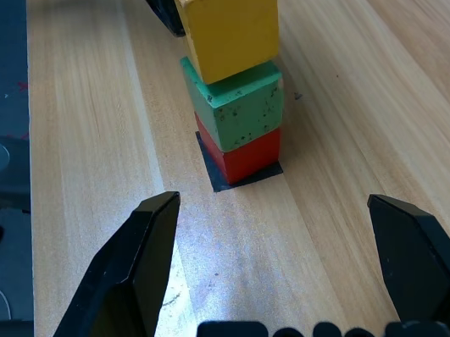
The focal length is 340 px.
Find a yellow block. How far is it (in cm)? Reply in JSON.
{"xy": [229, 21], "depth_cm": 14.3}
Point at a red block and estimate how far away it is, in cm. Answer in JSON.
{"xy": [238, 163], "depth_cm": 21.2}
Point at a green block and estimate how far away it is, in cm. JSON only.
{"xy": [238, 108], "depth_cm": 17.1}
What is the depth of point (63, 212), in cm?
22.6
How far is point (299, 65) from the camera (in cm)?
27.3
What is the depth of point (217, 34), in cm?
14.5
